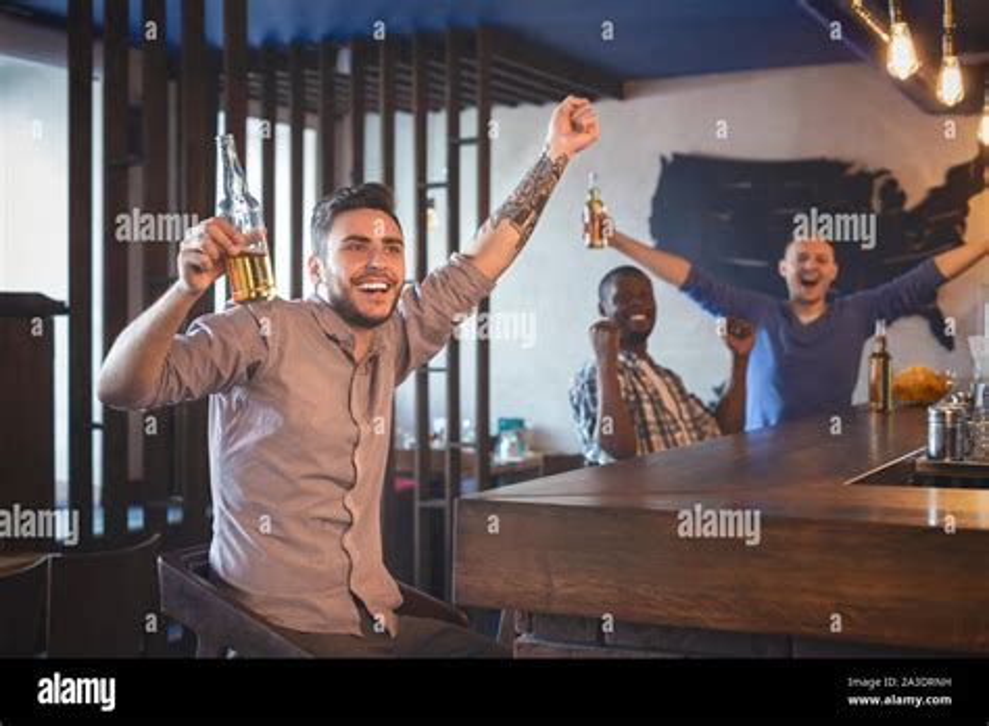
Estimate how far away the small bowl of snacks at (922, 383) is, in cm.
451.6
